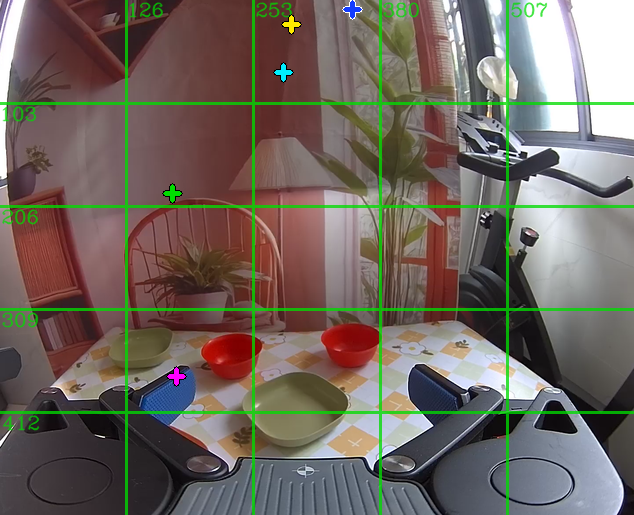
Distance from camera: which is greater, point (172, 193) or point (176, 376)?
point (172, 193)

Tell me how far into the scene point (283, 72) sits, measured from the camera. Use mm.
707mm

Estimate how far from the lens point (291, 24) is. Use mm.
676mm

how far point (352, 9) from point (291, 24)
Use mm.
176mm

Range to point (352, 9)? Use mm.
693mm

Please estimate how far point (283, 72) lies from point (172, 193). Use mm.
394mm

